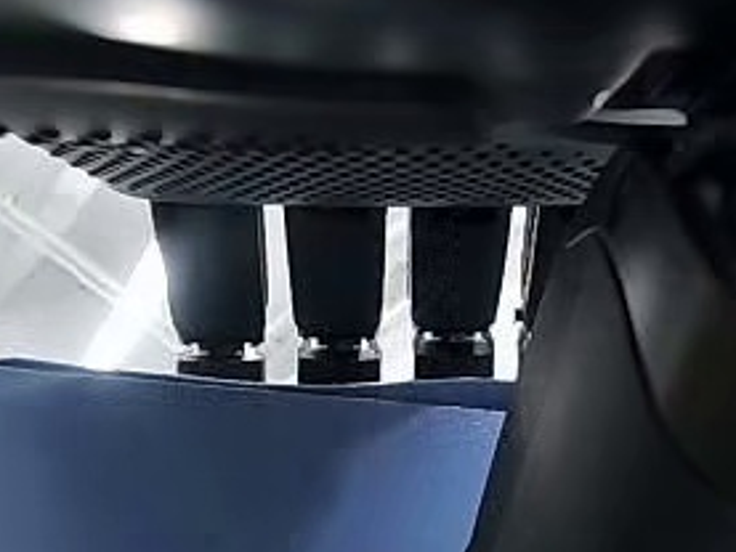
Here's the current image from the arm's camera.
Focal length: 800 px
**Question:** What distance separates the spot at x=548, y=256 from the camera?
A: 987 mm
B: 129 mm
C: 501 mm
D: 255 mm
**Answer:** B

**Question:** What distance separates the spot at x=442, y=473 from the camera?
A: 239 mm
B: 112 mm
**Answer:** B

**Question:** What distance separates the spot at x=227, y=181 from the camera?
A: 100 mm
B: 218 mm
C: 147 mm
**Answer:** A

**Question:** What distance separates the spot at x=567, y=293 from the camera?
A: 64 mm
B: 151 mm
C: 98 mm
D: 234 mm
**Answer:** A

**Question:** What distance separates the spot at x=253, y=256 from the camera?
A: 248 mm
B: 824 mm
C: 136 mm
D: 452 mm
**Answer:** C

